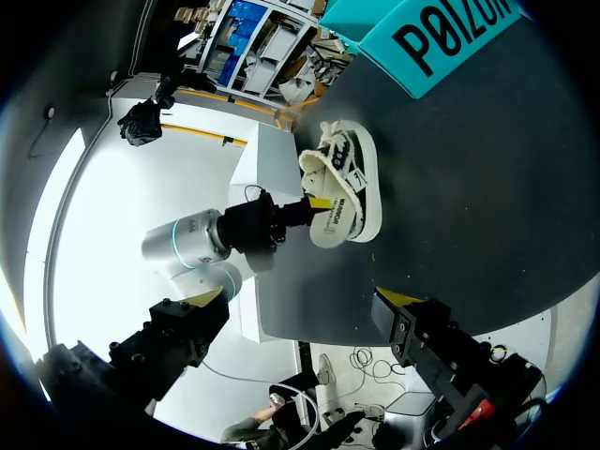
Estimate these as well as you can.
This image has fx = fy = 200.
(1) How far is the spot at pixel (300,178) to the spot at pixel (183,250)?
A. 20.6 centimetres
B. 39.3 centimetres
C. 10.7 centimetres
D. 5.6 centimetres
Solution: B.
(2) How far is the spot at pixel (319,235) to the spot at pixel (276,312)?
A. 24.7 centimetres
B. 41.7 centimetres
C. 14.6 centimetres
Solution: B.
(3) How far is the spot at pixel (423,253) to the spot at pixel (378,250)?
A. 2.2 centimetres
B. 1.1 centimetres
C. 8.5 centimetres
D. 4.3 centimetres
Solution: C.
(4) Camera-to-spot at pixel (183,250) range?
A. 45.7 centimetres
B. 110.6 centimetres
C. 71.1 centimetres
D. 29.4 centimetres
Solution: D.
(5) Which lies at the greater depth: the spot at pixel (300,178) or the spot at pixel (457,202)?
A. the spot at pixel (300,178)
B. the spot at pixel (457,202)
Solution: A.
